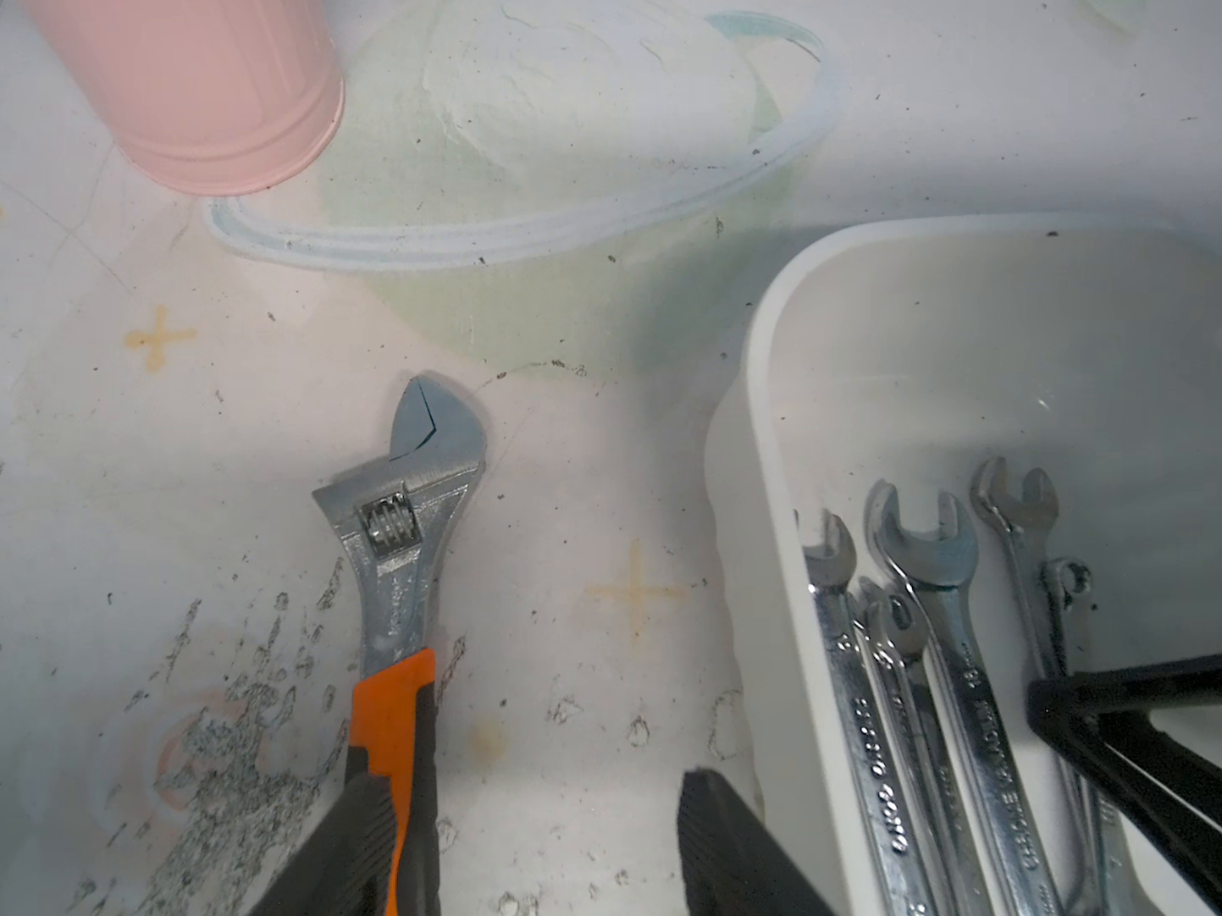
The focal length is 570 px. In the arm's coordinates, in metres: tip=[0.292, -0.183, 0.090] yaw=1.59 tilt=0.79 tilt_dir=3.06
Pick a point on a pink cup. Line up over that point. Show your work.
Pink cup: at (172, 3)
Going straight down, the gripper lands at: (508, 726)
Gap right in the image ≈ -0.100 m
Gap up in the image ≈ 0.184 m
Image right, in the arm's axes = (cos(yaw), sin(yaw)) = (cos(1.59), sin(1.59)) = (-0.019, 1.000)
Image up, in the arm's axes = (-sin(yaw), cos(yaw)) = (-1.000, -0.019)
Move = gap right × image right + gap up × image up = -0.100 × (-0.019, 1.000) + 0.184 × (-1.000, -0.019) = (-0.182, -0.103) m
Goal = tip + move = (0.292, -0.183) + (-0.182, -0.103) = (0.110, -0.286) m
Length of the move = √((-0.182)² + (-0.103)²) = 0.209 m
Already lined up (within 0.02 m)? 0.209 ≥ 0.02, so no
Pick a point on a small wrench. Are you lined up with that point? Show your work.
Small wrench: at (934, 564)
Going straight down, the gripper lands at: (508, 726)
Gap right in the image ≈ 0.145 m
Gap up in the image ≈ 0.045 m
Image right, in the arm's axes = (cos(yaw), sin(yaw)) = (cos(1.59), sin(1.59)) = (-0.019, 1.000)
Image up, in the arm's axes = (-sin(yaw), cos(yaw)) = (-1.000, -0.019)
Move = gap right × image right + gap up × image up = 0.145 × (-0.019, 1.000) + 0.045 × (-1.000, -0.019) = (-0.048, 0.144) m
Goal = tip + move = (0.292, -0.183) + (-0.048, 0.144) = (0.244, -0.039) m
Length of the move = √((-0.048)² + 0.144²) = 0.152 m
Lined up (within 0.02 m)? 0.152 ≥ 0.02, so no
